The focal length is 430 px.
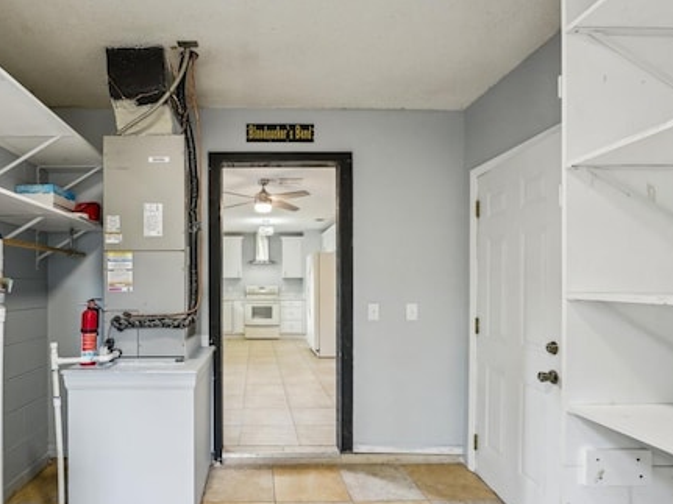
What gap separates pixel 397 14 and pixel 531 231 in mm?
1241

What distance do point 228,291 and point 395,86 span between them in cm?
727

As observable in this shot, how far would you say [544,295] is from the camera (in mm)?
2274

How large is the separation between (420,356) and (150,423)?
186 cm

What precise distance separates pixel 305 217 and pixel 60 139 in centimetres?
554

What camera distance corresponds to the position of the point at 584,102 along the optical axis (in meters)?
1.44

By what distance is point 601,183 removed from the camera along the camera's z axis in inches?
56.3

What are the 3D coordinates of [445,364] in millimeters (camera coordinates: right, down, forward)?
(729, 787, 3109)

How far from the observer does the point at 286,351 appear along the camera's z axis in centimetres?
758

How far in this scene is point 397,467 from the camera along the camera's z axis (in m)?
2.91

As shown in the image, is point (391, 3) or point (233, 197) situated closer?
point (391, 3)

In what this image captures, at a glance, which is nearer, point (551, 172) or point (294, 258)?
point (551, 172)

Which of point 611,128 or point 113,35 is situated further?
point 113,35

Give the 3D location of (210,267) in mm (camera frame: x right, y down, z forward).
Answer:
(-873, 110, 2863)

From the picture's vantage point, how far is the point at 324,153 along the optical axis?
306 centimetres

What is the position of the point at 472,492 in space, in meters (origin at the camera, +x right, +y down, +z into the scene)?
(0.78, 1.43, 2.64)

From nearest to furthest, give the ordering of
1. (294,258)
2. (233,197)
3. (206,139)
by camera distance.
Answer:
(206,139) < (233,197) < (294,258)

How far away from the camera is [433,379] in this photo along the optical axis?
3087mm

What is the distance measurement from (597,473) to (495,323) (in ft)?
4.64

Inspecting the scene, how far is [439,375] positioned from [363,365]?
53cm

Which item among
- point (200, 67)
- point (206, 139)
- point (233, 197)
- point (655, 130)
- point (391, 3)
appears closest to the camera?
point (655, 130)

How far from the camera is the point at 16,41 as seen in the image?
6.51ft

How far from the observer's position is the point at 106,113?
283 centimetres
